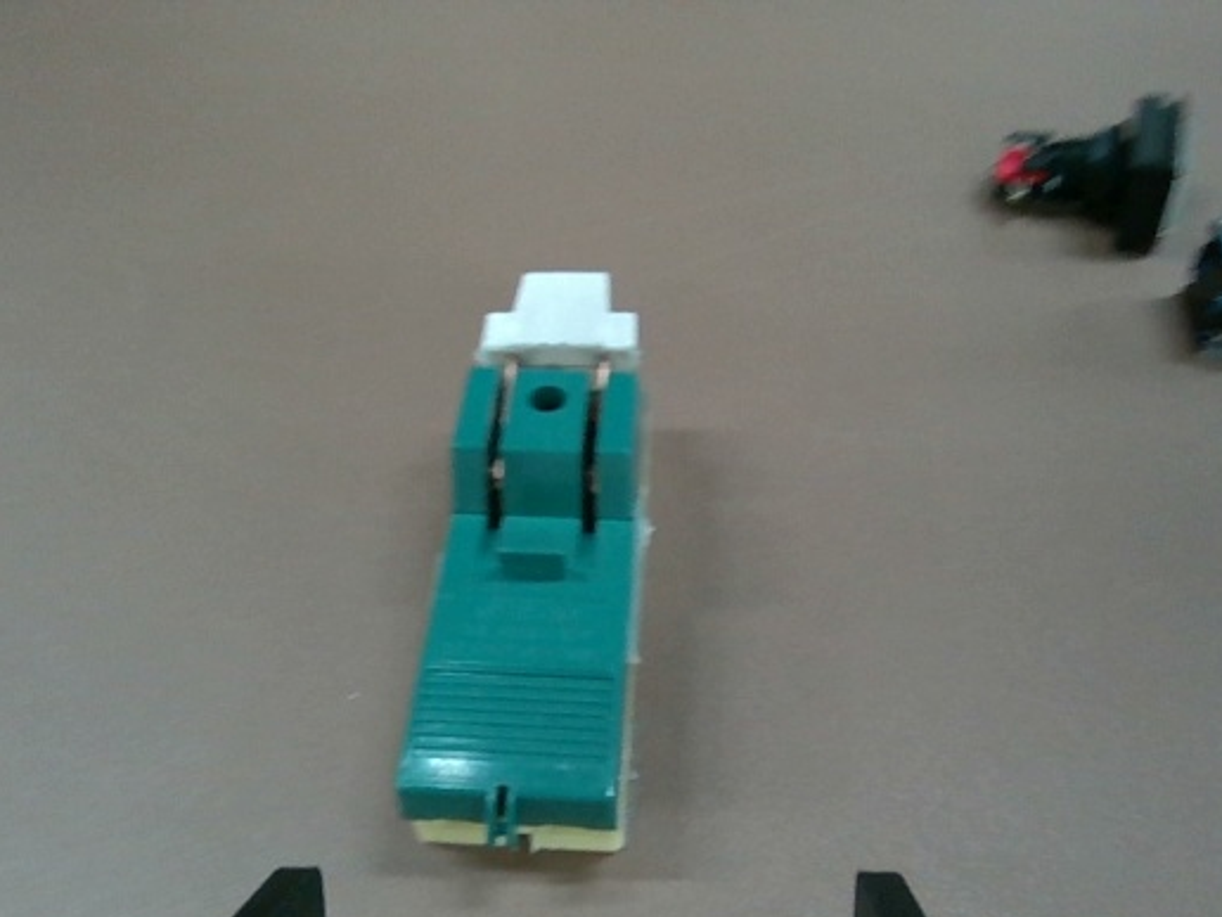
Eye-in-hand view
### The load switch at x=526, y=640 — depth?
19.4 cm.

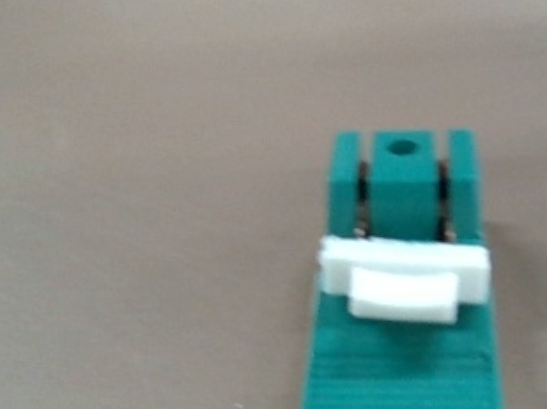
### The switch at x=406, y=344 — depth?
16.0 cm.

